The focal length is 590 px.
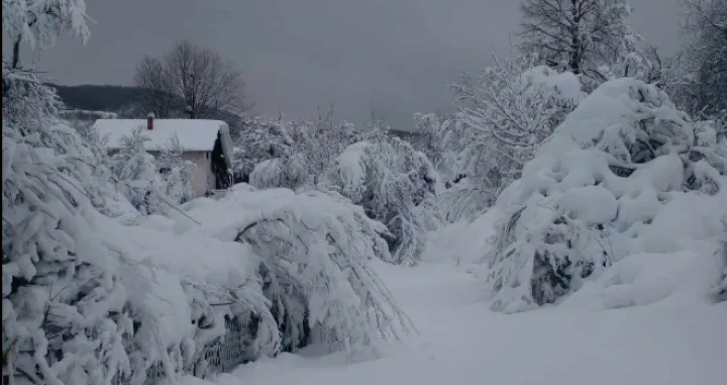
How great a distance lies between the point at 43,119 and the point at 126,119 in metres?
34.2

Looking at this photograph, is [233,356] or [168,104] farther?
[168,104]

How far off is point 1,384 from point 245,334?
2.89m

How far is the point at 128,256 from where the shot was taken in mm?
3574

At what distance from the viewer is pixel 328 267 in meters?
5.37

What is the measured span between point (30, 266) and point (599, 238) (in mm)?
6440

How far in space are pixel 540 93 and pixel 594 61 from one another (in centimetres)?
502

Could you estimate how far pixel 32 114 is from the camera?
12.7 ft

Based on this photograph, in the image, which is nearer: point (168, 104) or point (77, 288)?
point (77, 288)

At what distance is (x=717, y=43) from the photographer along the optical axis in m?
19.4

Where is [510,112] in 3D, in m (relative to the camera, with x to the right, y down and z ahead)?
(3.99, -2.17, 16.08)

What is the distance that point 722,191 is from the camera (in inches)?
300

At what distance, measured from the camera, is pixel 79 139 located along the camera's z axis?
4.94m

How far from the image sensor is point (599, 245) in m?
7.34

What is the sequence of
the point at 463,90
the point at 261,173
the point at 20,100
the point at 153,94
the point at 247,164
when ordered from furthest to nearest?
the point at 153,94 → the point at 247,164 → the point at 261,173 → the point at 463,90 → the point at 20,100

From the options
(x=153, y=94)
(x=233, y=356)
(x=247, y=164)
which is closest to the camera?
(x=233, y=356)

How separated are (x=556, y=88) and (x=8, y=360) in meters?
15.2

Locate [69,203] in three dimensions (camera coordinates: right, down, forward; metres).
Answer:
(-1.58, 0.06, 3.17)

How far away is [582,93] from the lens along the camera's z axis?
16219 millimetres

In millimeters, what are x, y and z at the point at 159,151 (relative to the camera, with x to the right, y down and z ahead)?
(-11092, -2246, 32094)

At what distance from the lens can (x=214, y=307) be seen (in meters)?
4.72

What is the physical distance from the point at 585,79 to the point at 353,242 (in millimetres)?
15219

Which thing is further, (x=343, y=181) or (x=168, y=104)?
(x=168, y=104)
